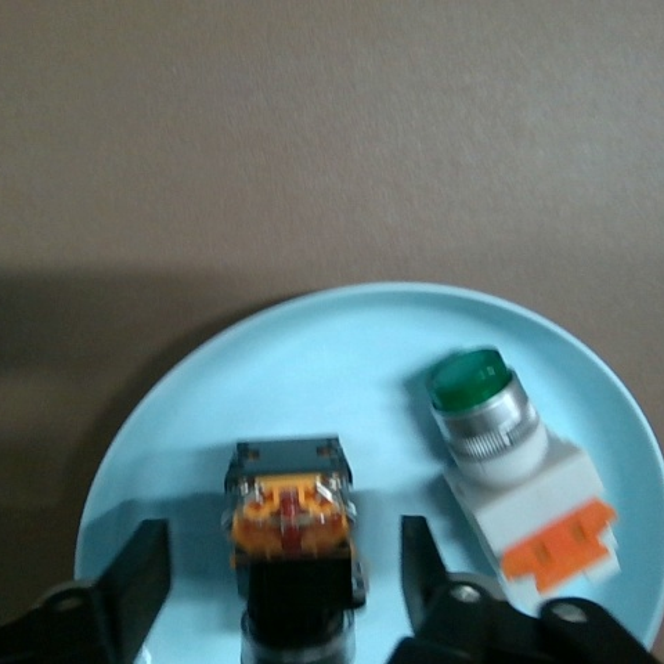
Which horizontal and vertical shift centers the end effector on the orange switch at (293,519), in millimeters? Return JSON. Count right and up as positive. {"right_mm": 3, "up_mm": 16}
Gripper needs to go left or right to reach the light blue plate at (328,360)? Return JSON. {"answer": "right"}
